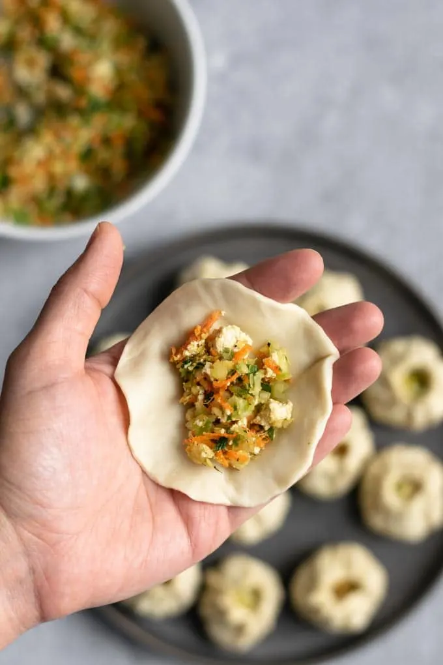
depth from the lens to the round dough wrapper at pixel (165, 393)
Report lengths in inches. 18.3 inches
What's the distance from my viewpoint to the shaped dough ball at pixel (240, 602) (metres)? 0.574 metres
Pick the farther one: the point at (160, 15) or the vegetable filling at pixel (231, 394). the point at (160, 15)
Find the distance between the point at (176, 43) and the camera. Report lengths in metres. 0.539 metres
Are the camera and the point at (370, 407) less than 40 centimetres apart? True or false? false
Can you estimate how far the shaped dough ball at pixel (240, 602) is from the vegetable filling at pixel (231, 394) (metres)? 0.170 metres
